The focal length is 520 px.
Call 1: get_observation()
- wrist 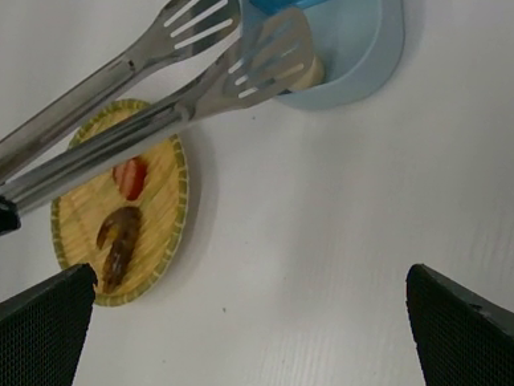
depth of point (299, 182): 361 mm
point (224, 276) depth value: 389 mm
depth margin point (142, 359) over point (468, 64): 127 mm
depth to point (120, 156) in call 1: 268 mm
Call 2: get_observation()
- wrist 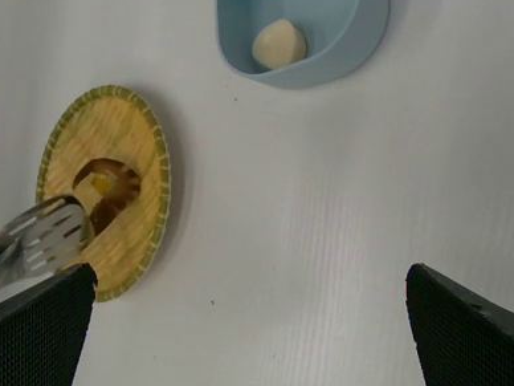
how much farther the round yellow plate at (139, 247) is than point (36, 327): 290 mm
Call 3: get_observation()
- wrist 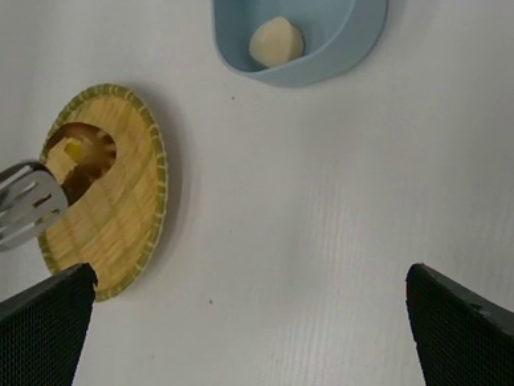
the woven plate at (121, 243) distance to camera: 416 mm
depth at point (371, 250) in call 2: 299 mm
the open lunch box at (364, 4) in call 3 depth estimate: 274 mm
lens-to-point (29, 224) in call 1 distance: 557 mm
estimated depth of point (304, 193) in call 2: 330 mm
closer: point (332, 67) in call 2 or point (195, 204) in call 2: point (332, 67) in call 2
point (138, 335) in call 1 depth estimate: 436 mm
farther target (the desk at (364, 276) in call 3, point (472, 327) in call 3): the desk at (364, 276) in call 3
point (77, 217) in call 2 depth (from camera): 394 mm
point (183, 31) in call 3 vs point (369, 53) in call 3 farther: point (183, 31) in call 3
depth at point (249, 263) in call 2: 352 mm
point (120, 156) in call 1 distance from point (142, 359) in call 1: 226 mm
